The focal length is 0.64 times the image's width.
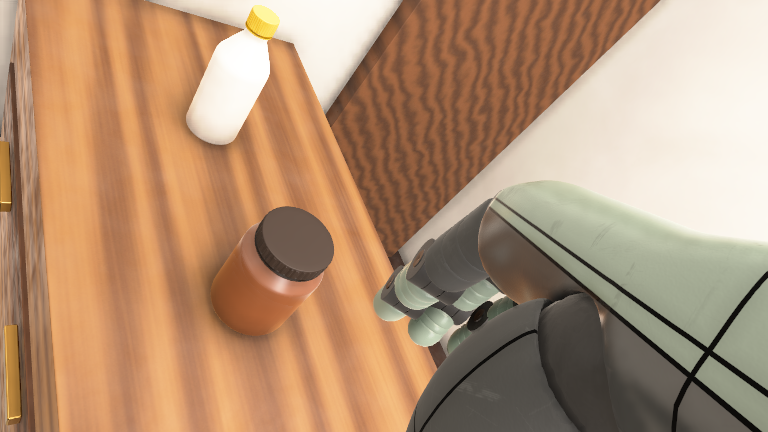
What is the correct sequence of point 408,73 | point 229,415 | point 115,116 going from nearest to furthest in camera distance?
point 229,415 → point 115,116 → point 408,73

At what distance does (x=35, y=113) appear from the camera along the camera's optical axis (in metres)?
0.52

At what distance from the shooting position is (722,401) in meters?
0.06

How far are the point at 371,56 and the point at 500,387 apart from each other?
37.22 inches

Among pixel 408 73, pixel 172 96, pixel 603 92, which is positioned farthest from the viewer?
pixel 603 92

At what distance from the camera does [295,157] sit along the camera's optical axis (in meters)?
0.71

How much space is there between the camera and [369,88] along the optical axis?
1009 mm

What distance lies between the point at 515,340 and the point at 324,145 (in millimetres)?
699

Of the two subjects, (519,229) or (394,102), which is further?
(394,102)

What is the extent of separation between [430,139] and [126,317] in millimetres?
924

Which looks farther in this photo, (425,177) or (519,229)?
(425,177)

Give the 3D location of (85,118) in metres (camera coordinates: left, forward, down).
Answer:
(0.330, 0.547, -0.108)

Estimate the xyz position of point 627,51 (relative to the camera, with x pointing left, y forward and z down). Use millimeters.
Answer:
(-609, 1238, -411)

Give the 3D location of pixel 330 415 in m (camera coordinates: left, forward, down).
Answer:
(0.054, 0.500, 0.201)

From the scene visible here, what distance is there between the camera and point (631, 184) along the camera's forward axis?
1.22 m

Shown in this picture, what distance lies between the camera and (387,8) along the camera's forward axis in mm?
915

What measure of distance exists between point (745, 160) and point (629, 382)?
1.23m

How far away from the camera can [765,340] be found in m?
0.06

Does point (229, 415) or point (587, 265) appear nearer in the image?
point (587, 265)

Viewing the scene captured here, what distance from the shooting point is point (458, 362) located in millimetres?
98

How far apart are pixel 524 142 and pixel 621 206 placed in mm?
1408

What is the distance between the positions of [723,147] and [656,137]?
14.1cm

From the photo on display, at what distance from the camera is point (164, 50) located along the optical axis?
27.11 inches
